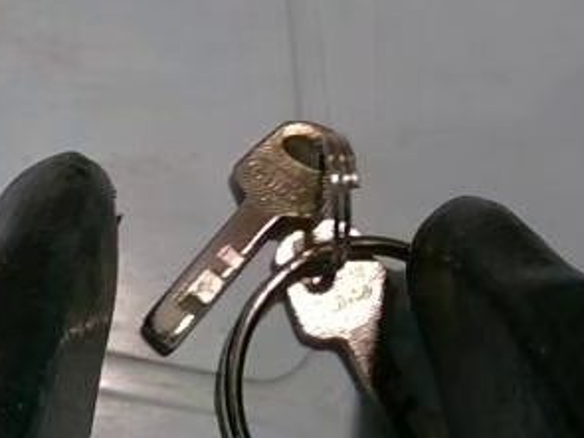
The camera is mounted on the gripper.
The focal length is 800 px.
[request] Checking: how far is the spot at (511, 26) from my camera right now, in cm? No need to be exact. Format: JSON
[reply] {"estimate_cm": 15}
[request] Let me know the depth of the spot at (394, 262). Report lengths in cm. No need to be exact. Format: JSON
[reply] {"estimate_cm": 12}
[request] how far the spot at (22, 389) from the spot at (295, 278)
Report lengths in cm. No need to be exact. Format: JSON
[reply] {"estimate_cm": 6}
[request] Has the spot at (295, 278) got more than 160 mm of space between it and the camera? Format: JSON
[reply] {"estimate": false}
